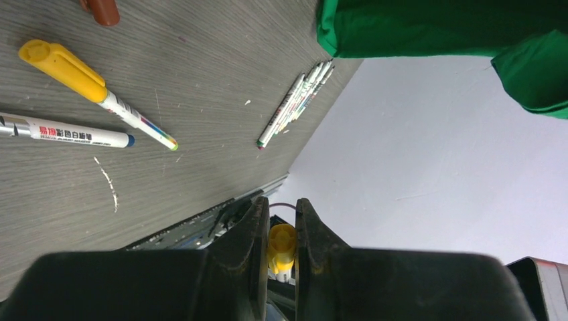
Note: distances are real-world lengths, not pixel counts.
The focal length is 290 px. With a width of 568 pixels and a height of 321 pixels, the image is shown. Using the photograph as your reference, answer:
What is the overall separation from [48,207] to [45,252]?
0.05 metres

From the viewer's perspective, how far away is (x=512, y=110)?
0.70 m

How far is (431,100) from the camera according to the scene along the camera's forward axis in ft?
2.46

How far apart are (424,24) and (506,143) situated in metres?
0.56

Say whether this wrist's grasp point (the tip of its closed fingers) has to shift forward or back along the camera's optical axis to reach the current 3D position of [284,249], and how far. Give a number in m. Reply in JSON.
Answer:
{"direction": "back", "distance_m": 0.042}

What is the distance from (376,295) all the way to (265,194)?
78.5cm

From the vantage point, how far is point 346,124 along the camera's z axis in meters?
0.82

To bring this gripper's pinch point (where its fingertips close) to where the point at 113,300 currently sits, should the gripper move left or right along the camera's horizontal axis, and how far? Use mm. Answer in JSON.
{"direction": "left", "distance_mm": 16}

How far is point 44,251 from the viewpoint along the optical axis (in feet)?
0.69

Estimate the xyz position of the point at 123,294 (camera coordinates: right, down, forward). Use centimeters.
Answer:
(-1.7, 1.4, 3.1)

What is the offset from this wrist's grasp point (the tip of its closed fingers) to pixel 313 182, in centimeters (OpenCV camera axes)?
(9.1, 4.3, 73.7)

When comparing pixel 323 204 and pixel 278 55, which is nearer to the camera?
pixel 278 55

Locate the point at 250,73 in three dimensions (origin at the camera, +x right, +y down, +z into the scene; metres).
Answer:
(-0.035, -0.094, 0.303)

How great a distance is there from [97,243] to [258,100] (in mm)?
230

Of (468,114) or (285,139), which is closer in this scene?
(285,139)

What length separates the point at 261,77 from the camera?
1.085 feet

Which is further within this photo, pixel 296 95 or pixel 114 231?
pixel 296 95

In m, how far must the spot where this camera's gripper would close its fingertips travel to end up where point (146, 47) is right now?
0.12

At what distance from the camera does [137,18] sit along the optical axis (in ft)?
0.51

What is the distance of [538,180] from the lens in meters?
0.70

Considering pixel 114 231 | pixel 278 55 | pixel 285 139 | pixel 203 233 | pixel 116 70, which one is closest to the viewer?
pixel 116 70

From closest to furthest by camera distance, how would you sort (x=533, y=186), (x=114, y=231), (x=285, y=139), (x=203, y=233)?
(x=114, y=231) → (x=203, y=233) → (x=285, y=139) → (x=533, y=186)

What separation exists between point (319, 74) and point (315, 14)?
0.15 metres

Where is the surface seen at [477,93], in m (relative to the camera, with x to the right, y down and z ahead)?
(0.482, -0.171, 0.714)

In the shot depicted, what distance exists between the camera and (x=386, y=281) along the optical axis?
3.2cm

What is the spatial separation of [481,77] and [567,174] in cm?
30.4

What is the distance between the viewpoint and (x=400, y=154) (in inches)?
31.14
